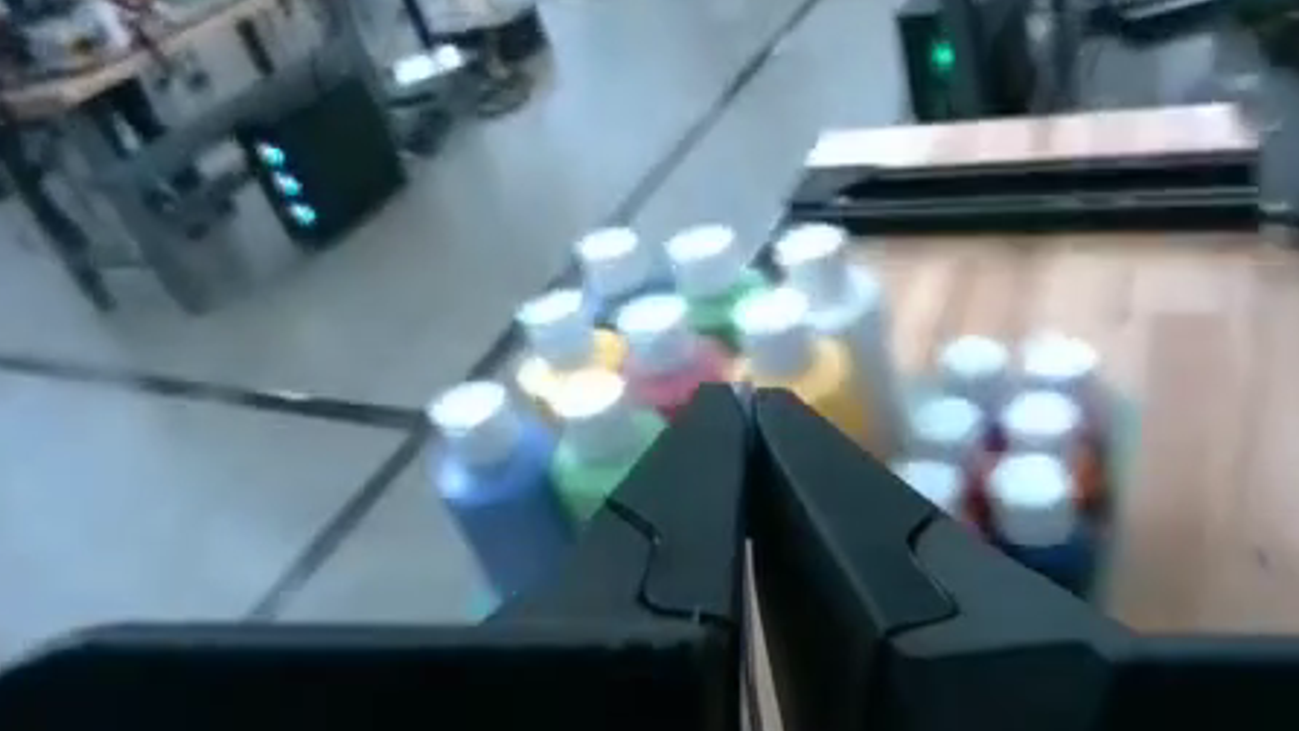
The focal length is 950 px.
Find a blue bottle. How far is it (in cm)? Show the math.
Pixel: (493, 455)
Edge pixels: (450, 508), (552, 457)
Apparent size = √((552 − 450)² + (508 − 457)²) = 114 px
True size ≈ 4.3 cm
Distance = focal length × true size / apparent size = 950 × 4.3 / 114 = 35.8 cm
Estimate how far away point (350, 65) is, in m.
3.317
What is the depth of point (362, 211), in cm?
334.6
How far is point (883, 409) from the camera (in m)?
0.384
